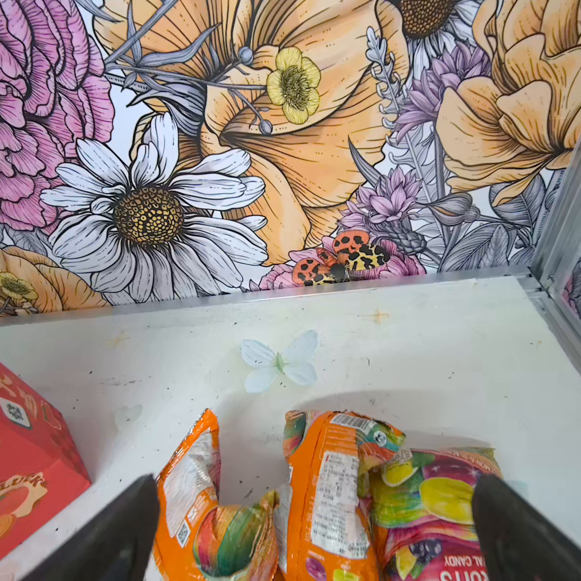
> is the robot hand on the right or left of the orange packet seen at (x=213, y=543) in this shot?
right
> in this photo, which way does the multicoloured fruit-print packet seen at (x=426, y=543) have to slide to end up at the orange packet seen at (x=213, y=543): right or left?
left
